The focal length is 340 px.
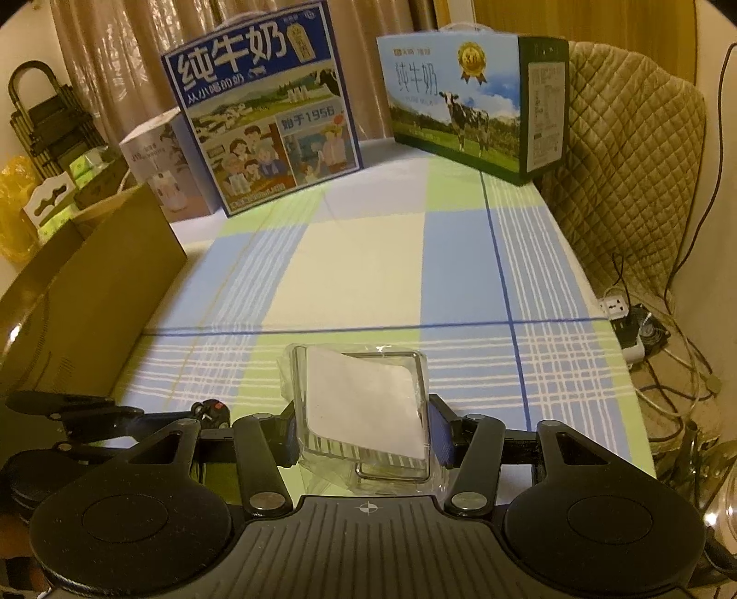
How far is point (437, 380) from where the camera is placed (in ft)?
0.788

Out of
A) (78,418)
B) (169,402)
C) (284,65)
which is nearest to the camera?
(78,418)

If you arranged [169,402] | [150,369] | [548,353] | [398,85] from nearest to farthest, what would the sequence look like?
[548,353]
[169,402]
[150,369]
[398,85]

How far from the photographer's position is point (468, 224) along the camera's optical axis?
35.6 centimetres

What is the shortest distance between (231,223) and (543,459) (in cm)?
49.3

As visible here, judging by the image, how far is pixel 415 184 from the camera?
433mm

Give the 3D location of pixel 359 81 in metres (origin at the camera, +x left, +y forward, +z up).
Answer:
(0.033, 1.136, 0.939)

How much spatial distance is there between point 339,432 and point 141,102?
190.2 cm

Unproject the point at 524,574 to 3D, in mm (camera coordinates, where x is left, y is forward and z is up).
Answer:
(-23, 37, -38)

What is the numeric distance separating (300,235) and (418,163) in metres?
0.219

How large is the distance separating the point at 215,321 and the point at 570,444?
0.330m

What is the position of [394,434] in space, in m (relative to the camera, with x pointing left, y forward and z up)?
(-0.010, 0.123, -0.043)

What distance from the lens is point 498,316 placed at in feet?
0.877

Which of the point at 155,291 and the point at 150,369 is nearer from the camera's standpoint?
the point at 150,369

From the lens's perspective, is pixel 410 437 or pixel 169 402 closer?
pixel 410 437

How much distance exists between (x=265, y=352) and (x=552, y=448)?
0.256 metres

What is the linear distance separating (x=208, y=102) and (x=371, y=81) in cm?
103.0

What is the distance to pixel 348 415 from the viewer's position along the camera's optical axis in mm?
125

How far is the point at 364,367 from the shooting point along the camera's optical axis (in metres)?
0.139

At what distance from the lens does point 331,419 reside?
0.123 metres

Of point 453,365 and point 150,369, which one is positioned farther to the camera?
point 150,369

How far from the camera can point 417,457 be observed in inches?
4.68

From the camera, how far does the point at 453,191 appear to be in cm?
40.7
